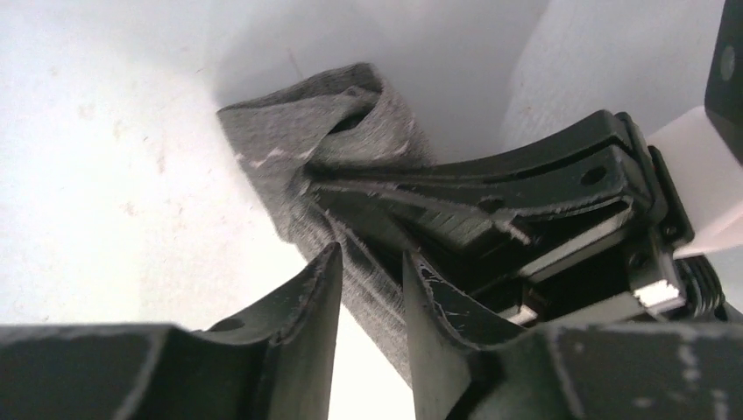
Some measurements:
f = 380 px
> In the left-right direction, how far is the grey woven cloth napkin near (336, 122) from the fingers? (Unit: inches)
It comes to 0.5 inches to the left.
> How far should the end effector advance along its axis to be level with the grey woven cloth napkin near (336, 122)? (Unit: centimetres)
Roughly 3.3 centimetres.
